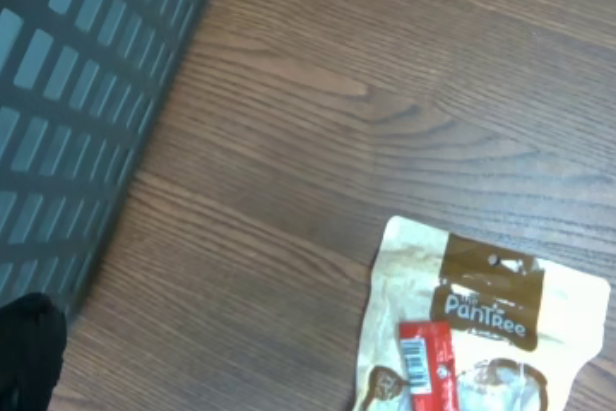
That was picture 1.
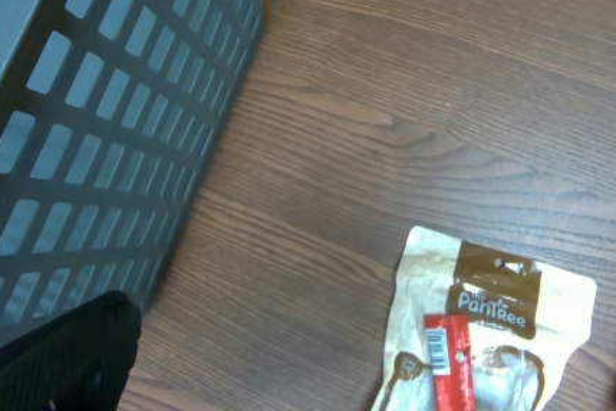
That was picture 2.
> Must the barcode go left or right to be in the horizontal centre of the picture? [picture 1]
left
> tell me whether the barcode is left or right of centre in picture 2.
right
